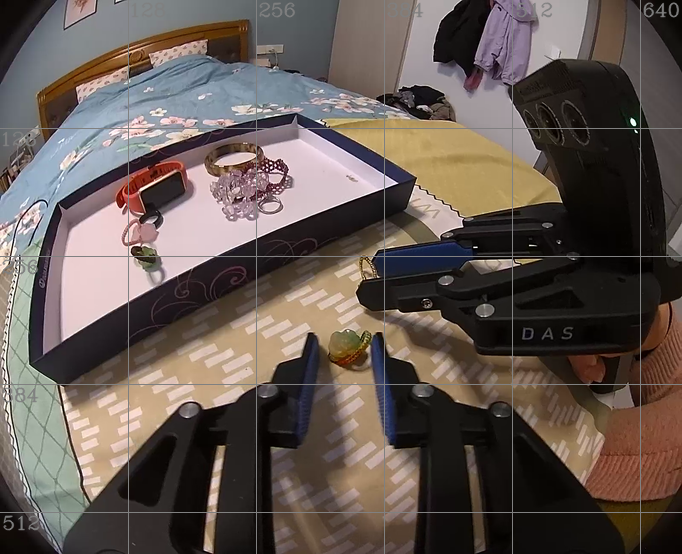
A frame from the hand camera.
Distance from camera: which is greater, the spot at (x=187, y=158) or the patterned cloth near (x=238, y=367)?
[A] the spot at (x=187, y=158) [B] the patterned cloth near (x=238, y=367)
[A] the spot at (x=187, y=158)

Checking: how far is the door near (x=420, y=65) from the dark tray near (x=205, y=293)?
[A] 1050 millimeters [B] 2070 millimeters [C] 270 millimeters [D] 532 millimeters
[B] 2070 millimeters

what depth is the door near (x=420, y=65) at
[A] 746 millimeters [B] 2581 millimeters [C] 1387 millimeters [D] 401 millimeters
[C] 1387 millimeters

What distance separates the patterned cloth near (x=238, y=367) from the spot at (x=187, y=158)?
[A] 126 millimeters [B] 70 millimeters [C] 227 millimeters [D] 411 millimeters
[C] 227 millimeters

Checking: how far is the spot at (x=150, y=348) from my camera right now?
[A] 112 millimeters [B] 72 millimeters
[A] 112 millimeters

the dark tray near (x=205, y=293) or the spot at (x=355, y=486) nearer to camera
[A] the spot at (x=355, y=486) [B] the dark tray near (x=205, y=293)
[A] the spot at (x=355, y=486)

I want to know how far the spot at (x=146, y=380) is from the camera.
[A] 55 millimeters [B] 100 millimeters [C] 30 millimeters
[B] 100 millimeters

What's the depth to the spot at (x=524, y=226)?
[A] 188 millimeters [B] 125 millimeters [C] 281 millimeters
[B] 125 millimeters

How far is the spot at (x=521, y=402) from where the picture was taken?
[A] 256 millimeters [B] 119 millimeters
[B] 119 millimeters

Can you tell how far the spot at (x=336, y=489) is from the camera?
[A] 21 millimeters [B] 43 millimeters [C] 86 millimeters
[C] 86 millimeters

